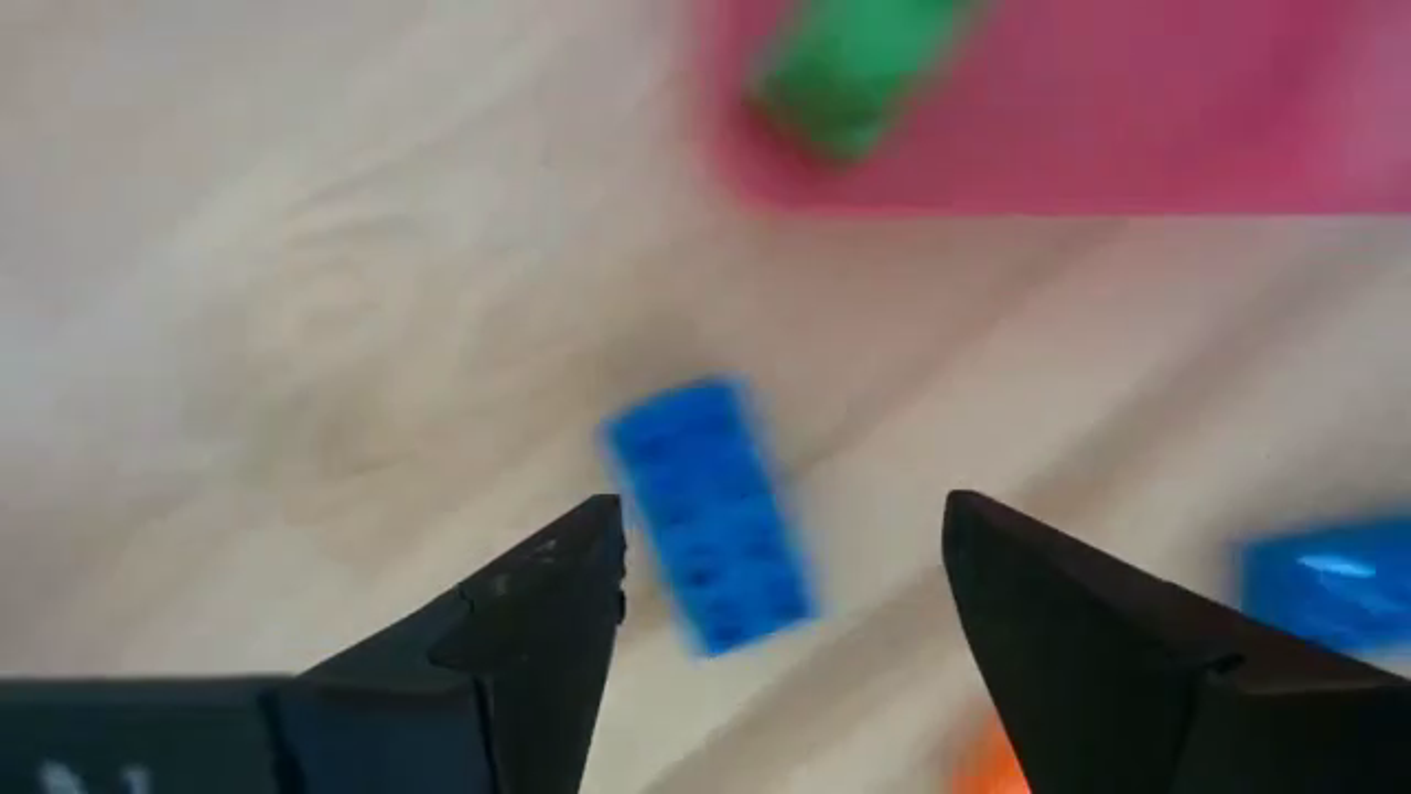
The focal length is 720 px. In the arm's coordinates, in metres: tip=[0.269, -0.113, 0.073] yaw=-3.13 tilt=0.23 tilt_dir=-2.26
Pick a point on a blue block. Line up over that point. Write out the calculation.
Blue block: pixel (713, 519)
Going straight down, the gripper lands at: (717, 440)
Offset right in the picture ~ -0.001 m
Offset up in the picture ~ -0.020 m
Picture right, in the arm's axes = (cos(yaw), sin(yaw)) = (cos(-3.13), sin(-3.13)) = (-1.000, -0.012)
Picture up, in the arm's axes = (-sin(yaw), cos(yaw)) = (0.012, -1.000)
Move = offset right * picture right + offset up * picture up = -0.001 * (-1.000, -0.012) + (-0.020) * (0.012, -1.000) = (0.001, 0.020) m
New position = tip + move = (0.269, -0.113) + (0.001, 0.020) = (0.270, -0.093) m
Length of the move = sqrt(0.001**2 + 0.020**2) = 0.02002 m
Lined up already (within 0.02 m)? 0.02002 >= 0.02, so no
